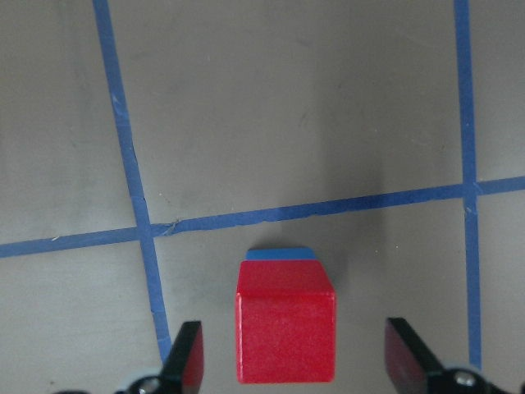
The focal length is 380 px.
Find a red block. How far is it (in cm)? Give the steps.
Location: (285, 303)
Endpoints: (235, 322), (335, 320)
Span in the image = √((335 - 235)² + (322 - 320)²) = 100 px
Actual span ≈ 4.9 cm
Depth = focal length × actual span / span in the image = 380 × 4.9 / 100 = 18.6 cm
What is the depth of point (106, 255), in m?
0.276
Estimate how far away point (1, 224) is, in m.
0.271
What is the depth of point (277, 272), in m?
0.218
